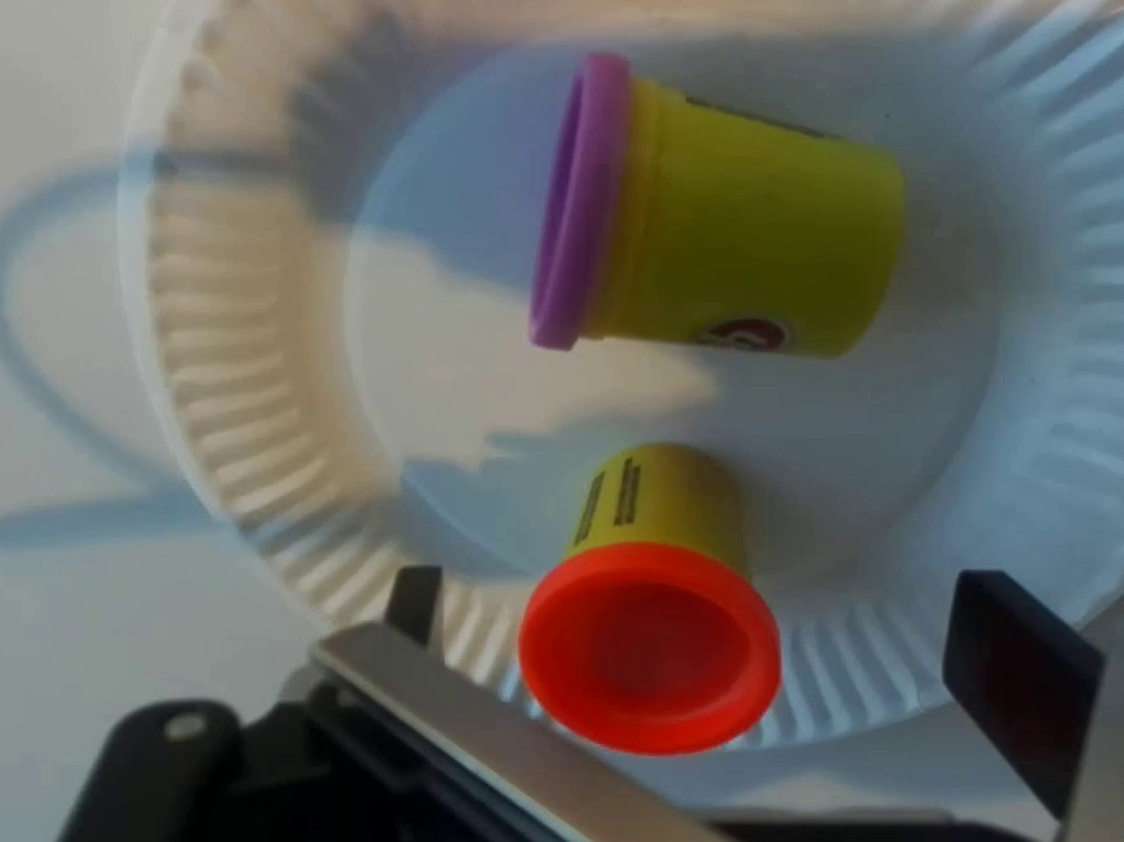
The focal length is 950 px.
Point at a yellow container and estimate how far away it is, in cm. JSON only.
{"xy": [720, 240], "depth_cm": 14.5}
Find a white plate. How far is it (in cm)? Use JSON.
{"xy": [1008, 441], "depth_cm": 19.4}
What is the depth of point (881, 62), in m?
0.164
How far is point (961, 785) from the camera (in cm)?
26.9
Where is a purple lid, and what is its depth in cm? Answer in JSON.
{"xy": [600, 101], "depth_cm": 13.7}
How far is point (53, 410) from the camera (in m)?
0.249
